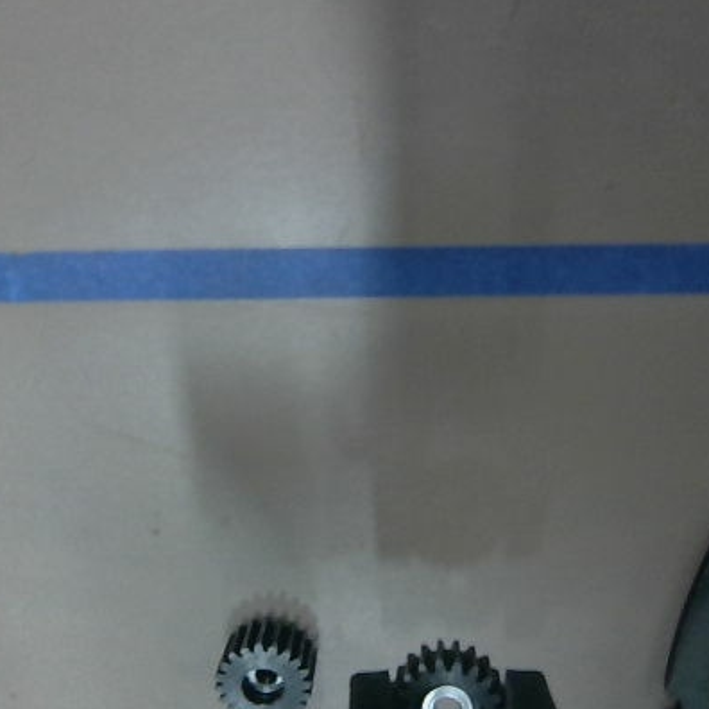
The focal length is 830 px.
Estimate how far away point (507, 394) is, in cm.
17.2
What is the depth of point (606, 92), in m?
0.15
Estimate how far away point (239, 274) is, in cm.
16.5
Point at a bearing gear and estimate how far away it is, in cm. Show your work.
Position in the image: (264, 677)
Edges: (223, 658), (312, 680)
Span in pixels = √((312 − 223)² + (680 − 658)²) = 92 px
True span ≈ 2.0 cm
Distance from the camera = focal length × true span / span in pixels = 830 × 2.0 / 92 = 18.0 cm
